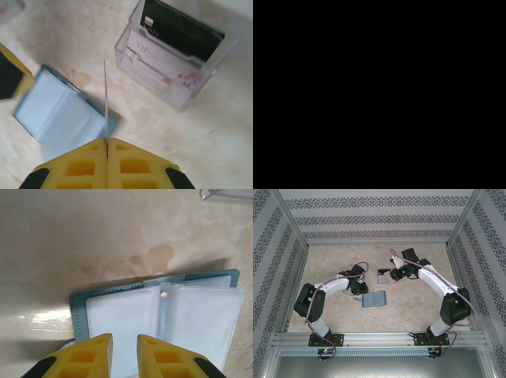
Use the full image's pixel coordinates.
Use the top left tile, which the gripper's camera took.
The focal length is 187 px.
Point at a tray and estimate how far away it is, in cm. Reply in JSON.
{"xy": [178, 52], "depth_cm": 18.8}
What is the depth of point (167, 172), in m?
0.06
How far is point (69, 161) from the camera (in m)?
0.07
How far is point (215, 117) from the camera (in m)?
0.21
